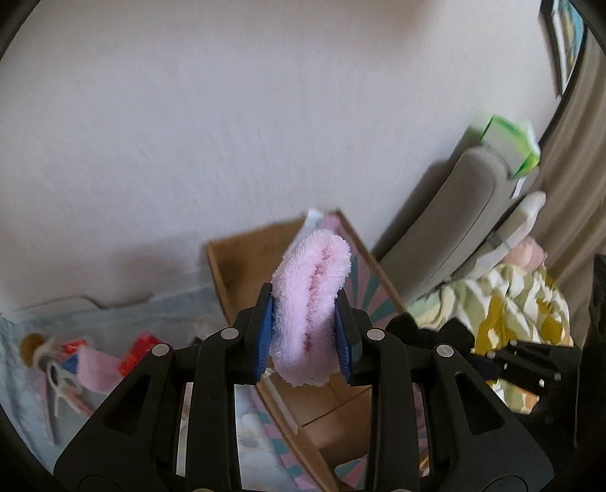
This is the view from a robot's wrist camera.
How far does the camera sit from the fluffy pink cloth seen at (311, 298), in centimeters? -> Depth: 10.8 centimeters.
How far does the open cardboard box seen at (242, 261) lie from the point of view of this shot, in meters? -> It's 0.281 meters away.
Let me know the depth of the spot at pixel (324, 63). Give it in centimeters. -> I'd say 14.0 centimeters.
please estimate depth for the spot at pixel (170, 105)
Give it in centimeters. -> 12.5 centimeters or so.
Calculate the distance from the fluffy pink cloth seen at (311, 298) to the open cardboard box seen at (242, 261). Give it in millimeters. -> Straight line: 190 millimeters.
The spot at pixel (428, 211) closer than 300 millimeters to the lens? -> no
